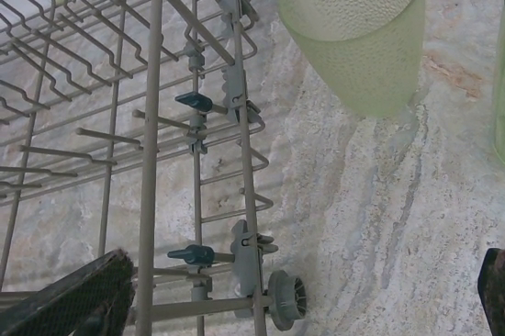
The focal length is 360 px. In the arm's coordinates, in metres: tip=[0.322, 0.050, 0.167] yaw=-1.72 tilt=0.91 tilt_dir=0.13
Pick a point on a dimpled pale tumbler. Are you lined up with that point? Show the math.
Dimpled pale tumbler: pixel (358, 18)
Where the gripper would land, going straight down: (385, 283)
Offset right in the picture ≈ 0.003 m
Offset up in the picture ≈ 0.173 m
Picture right, in the arm's axes = (cos(yaw), sin(yaw)) = (cos(-1.72), sin(-1.72)) = (-0.149, -0.989)
Picture up, in the arm's axes = (-sin(yaw), cos(yaw)) = (0.989, -0.149)
Move = offset right × picture right + offset up × picture up = 0.003 × (-0.149, -0.989) + 0.173 × (0.989, -0.149) = (0.171, -0.029) m
Goal = tip + move = (0.322, 0.050) + (0.171, -0.029) = (0.493, 0.021) m
Length of the move = √(0.171² + (-0.029)²) = 0.173 m
Lined up (within 0.02 m)? 0.173 ≥ 0.02, so no
